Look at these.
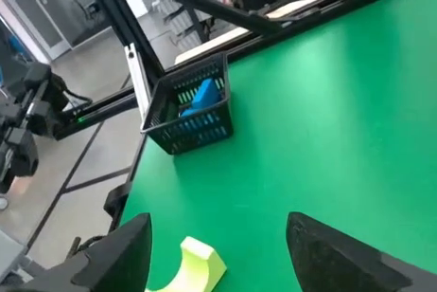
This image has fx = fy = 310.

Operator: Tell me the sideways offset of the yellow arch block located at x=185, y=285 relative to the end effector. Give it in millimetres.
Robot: left: 14 millimeters
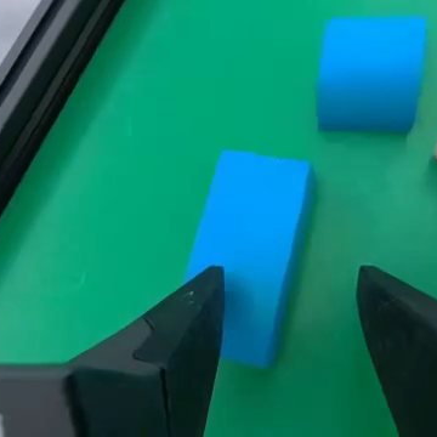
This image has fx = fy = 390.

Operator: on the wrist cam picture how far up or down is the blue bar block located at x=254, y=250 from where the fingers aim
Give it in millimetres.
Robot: up: 10 millimeters
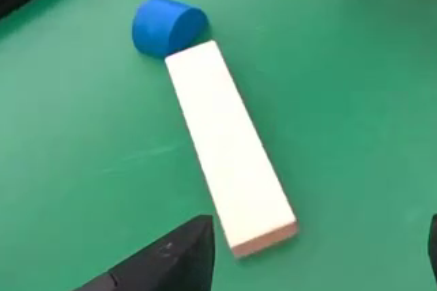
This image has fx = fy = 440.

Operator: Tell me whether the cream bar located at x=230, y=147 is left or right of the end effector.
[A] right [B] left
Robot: B
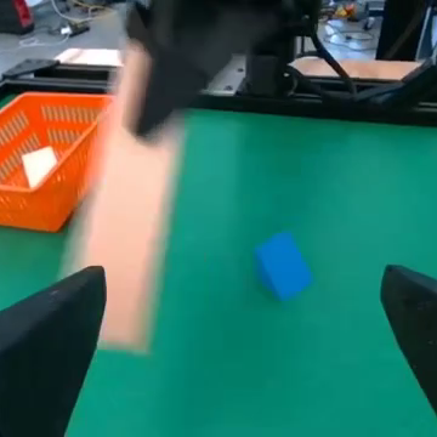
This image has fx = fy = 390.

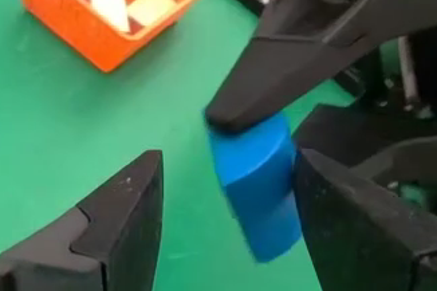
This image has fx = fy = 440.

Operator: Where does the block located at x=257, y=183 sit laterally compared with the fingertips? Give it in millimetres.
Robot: right: 7 millimeters
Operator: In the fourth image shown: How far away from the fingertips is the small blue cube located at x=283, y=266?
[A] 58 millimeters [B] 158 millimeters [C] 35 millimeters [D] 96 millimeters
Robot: B
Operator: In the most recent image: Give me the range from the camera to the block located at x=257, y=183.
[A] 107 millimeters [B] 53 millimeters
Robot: A
